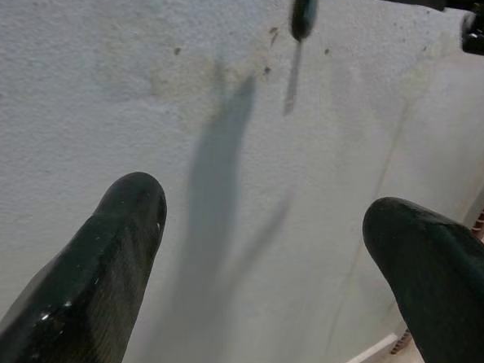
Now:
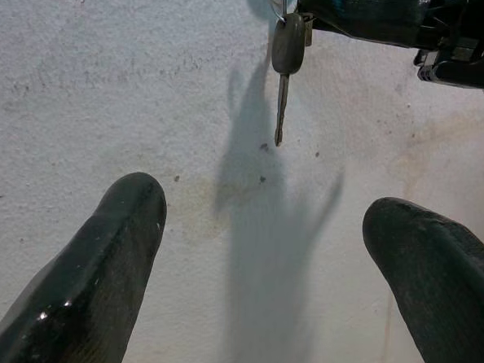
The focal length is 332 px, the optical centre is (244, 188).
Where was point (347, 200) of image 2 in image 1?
[347, 110]
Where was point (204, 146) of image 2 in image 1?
[211, 18]
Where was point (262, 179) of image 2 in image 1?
[267, 70]
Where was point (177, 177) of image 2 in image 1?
[177, 50]
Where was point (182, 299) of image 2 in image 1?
[172, 189]
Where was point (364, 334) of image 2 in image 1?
[338, 251]
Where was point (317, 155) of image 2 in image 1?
[326, 52]
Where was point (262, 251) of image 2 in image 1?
[257, 151]
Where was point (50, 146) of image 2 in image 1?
out of view
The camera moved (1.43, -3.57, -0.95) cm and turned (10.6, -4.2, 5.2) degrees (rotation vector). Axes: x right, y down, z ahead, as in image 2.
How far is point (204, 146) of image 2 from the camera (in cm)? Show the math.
Same point in image 1: (211, 18)
Lens distortion: small
Without the rotation = (211, 18) rotated by (-10.6, 4.2, -5.2) degrees = (226, 92)
Disparity in y = 92 - 146 = -54 px
Pixels from centre = 92 - 188 = -96 px
Depth = (focal length * move down - pixels from centre * move ahead) / disparity = (332 * (-3.57) - (-96) * (-0.95)) / (-54) = (-1185.24 - 91.2) / (-54) = -1276.44 / (-54) = 23.6 cm
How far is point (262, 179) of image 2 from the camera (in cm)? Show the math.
Same point in image 1: (267, 70)
Lens distortion: small
Without the rotation = (267, 70) rotated by (-10.6, 4.2, -5.2) degrees = (282, 132)
Disparity in y = 132 - 179 = -47 px
Pixels from centre = 132 - 188 = -56 px
Depth = (focal length * move down - pixels from centre * move ahead) / disparity = (332 * (-3.57) - (-56) * (-0.95)) / (-47) = (-1185.24 - 53.2) / (-47) = -1238.44 / (-47) = 26.3 cm
